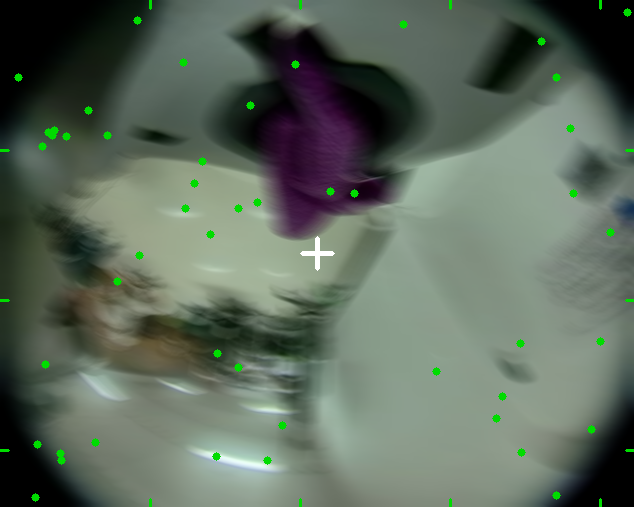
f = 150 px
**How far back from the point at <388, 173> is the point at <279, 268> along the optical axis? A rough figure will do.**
1.21 metres

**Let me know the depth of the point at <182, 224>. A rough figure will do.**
0.97 metres

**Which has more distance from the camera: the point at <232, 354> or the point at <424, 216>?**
the point at <232, 354>

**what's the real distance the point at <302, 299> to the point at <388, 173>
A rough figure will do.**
1.96 metres

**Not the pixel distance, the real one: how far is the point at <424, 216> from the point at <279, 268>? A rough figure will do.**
1.32 metres

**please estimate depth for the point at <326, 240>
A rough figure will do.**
1.10 metres

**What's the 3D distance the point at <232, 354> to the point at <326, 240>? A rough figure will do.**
1.91 metres

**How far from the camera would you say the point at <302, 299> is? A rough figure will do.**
1.99 metres

